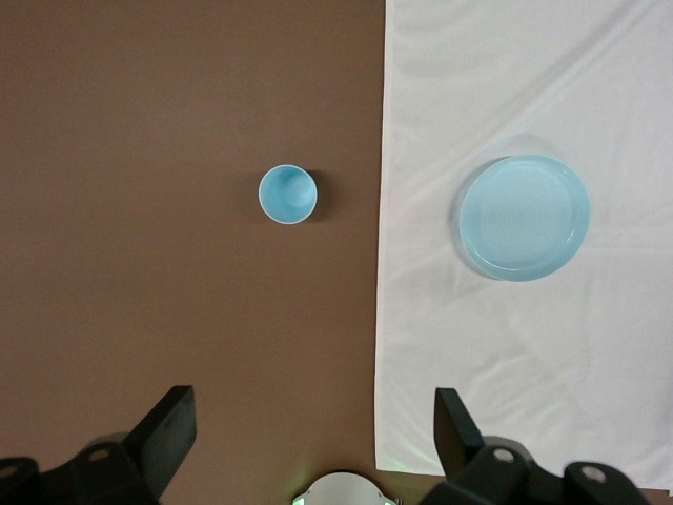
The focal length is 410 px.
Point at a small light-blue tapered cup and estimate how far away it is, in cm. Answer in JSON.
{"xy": [287, 195], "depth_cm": 60.5}
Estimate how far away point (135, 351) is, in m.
0.679
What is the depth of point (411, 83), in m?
0.567
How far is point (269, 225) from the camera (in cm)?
62.2
